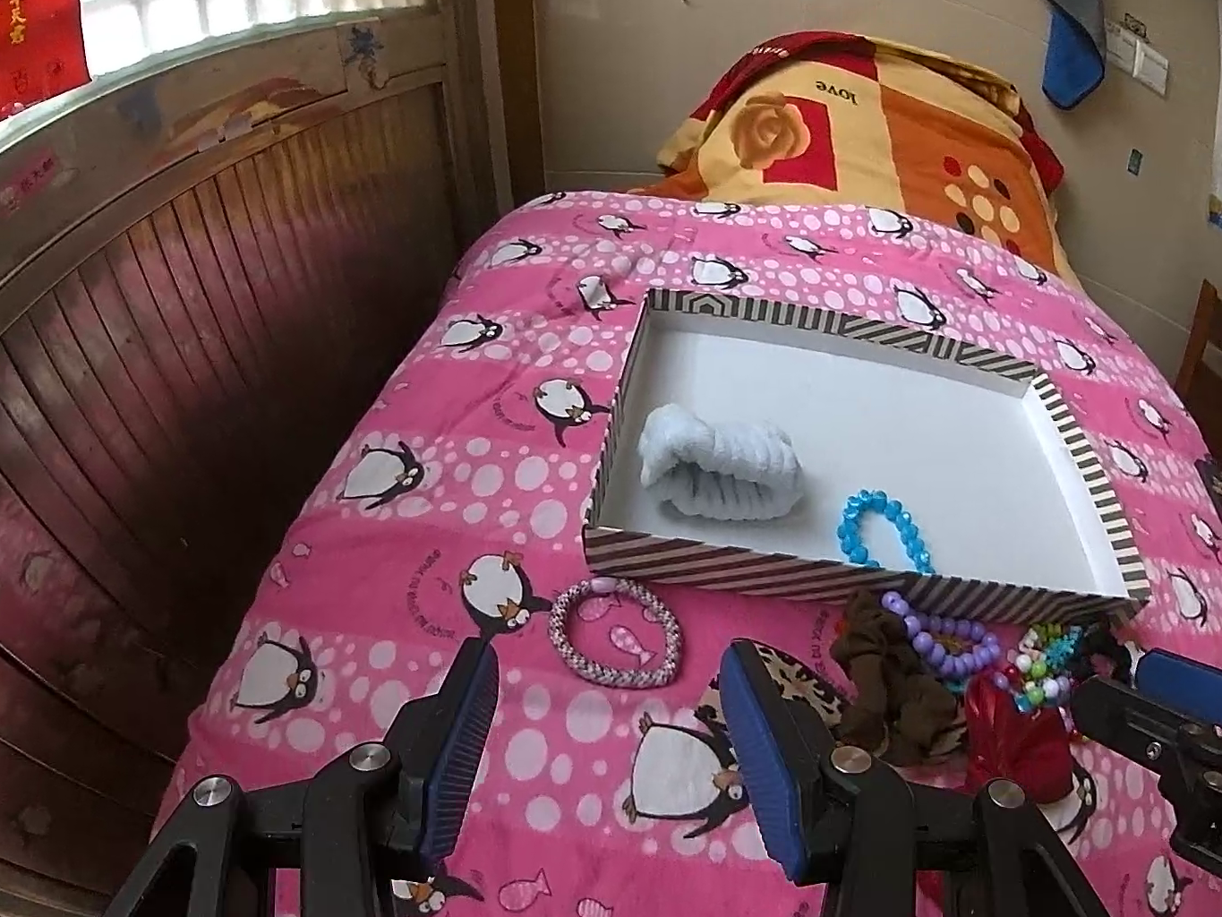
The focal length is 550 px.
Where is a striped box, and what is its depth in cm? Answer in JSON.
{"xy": [615, 550], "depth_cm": 24.1}
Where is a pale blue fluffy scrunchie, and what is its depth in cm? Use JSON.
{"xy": [710, 469], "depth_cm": 25.3}
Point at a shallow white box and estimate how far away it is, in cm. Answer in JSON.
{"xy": [963, 432], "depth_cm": 32.7}
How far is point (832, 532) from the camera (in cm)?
27.4
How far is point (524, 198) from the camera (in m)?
0.752
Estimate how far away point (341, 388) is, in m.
0.496
